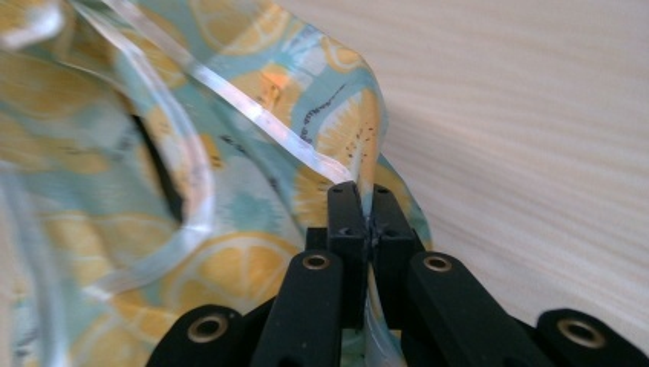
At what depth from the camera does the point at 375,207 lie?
3.51 inches

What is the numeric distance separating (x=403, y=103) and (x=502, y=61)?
7.4 centimetres

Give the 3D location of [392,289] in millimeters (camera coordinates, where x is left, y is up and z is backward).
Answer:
(-16, -24, -76)

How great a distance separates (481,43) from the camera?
241 mm

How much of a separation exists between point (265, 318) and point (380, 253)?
0.028 m

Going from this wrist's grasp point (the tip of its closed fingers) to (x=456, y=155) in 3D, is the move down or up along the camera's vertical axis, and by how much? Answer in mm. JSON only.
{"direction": "up", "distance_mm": 24}

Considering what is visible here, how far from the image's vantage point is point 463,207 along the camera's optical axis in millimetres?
187

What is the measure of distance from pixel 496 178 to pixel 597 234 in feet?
0.176

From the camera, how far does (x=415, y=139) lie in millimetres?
214

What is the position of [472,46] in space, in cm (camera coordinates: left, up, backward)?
(-10.8, 10.0, -24.1)

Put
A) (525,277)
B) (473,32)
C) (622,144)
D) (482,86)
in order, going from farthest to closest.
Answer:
(473,32), (482,86), (622,144), (525,277)

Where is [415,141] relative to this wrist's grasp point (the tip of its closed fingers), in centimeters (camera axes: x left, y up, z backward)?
(-5.0, 3.4, -10.2)

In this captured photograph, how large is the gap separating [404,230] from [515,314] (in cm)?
11.8

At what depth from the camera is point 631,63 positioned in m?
0.206

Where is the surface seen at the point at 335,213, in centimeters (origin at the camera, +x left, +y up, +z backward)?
(-0.3, -0.8, -8.5)

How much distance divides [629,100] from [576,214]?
85mm

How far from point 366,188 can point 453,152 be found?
128mm

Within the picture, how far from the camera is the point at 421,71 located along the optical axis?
0.240 metres

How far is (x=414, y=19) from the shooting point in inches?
10.57

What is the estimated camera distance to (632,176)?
0.570ft

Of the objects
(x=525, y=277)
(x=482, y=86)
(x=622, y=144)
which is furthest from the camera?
(x=482, y=86)

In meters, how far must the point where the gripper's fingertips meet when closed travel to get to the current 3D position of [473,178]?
0.113

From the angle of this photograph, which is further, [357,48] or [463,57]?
[357,48]

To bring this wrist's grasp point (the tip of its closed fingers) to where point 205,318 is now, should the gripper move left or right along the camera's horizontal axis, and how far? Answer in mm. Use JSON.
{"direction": "left", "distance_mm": 30}

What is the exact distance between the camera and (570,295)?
0.508ft

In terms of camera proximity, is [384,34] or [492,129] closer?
[492,129]

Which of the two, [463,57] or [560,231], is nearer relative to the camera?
[560,231]
